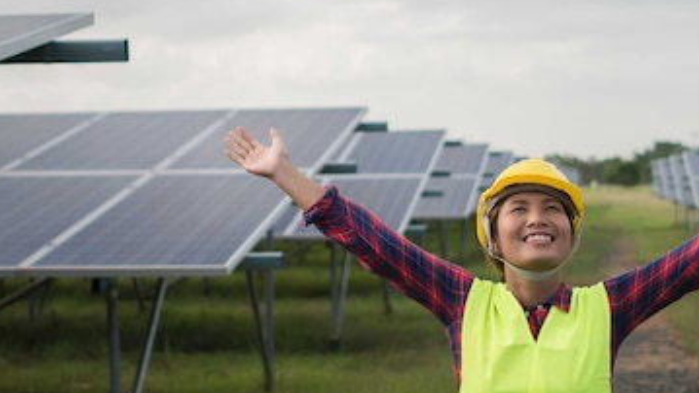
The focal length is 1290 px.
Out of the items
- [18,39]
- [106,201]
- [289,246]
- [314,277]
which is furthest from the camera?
[289,246]

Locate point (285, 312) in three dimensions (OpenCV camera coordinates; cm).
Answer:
(-86, 159, 1821)

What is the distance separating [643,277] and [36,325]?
1311cm

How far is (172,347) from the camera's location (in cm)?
1532

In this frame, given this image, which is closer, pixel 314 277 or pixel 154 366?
pixel 154 366

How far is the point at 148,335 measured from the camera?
30.1 feet

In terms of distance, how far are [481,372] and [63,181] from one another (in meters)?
8.47

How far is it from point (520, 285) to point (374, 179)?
54.1 ft

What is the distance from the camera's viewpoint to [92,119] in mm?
14639

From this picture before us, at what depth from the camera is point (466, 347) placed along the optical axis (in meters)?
3.68

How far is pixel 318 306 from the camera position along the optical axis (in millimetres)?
19098

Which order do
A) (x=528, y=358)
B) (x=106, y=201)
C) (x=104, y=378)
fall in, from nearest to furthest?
1. (x=528, y=358)
2. (x=106, y=201)
3. (x=104, y=378)

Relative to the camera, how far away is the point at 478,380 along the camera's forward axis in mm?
3597

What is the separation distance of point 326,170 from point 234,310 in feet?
20.6

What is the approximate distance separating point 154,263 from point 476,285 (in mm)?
5261

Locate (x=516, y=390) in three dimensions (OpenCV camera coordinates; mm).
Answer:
(461, 533, 3554)

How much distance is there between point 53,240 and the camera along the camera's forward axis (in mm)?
9606

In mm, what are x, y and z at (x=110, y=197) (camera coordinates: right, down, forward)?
(-1930, 1, 10863)

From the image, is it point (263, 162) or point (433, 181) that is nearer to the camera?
point (263, 162)

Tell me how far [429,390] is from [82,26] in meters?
5.70

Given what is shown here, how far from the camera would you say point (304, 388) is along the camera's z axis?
39.9 ft

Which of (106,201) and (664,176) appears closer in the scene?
(106,201)

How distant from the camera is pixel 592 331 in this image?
3.63 m
